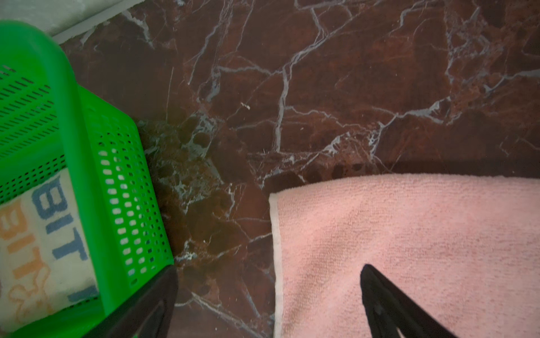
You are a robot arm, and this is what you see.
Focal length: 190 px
**Question:** what in-plane offset gets the end effector aligned with the green basket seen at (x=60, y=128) in the wrist cam view
(Unit: centimeters) Digits only. Count left and down as positive.
**Answer:** 13.0, -5.5

**Question:** I'm aiming for the pink towel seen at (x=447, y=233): left or right from here?
**Answer:** right

**Question:** Along the gripper's pointing direction, would the green basket lie beyond a 7.4 cm advance?
**Answer:** no

**Question:** If the end effector travels 9 cm straight along where it's pointed, does it stop short of the pink towel?
**Answer:** no

